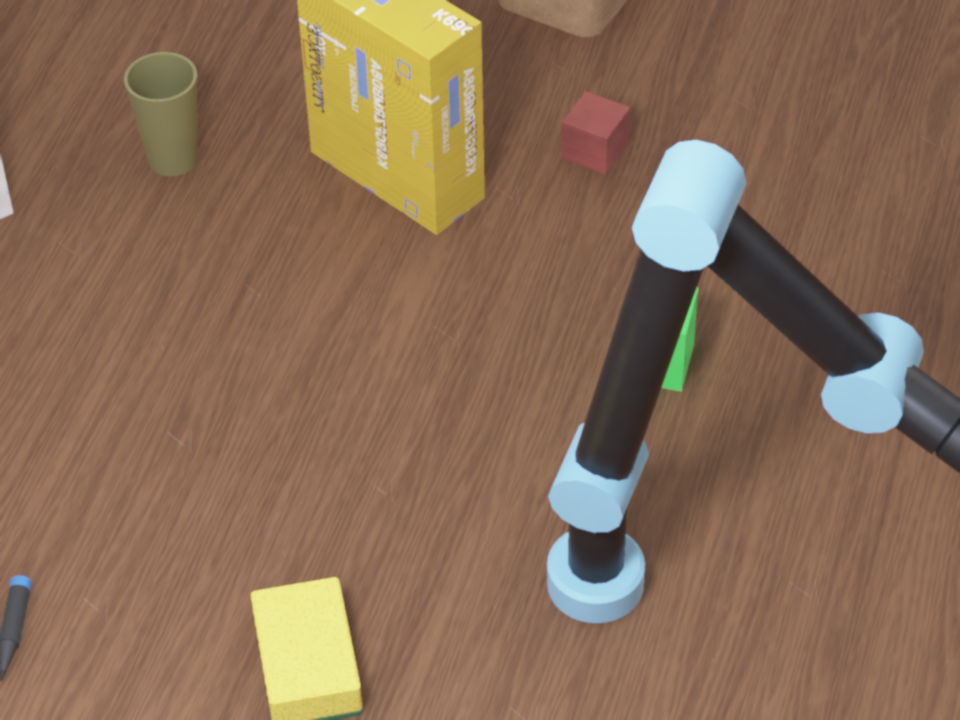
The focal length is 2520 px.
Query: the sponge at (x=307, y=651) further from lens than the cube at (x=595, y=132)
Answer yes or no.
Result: No
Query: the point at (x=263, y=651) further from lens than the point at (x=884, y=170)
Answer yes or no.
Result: No
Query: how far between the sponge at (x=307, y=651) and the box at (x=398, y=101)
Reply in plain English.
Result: 0.53 meters
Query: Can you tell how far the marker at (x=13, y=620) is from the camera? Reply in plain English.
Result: The depth is 2.04 meters.
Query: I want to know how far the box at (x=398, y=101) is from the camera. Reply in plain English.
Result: The depth is 2.25 meters.
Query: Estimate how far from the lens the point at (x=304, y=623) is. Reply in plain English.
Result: The point at (x=304, y=623) sits about 2.00 meters away.
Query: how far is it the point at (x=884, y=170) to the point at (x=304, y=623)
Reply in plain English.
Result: 0.76 meters
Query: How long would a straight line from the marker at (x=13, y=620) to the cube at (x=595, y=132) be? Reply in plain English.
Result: Just about 0.72 meters.
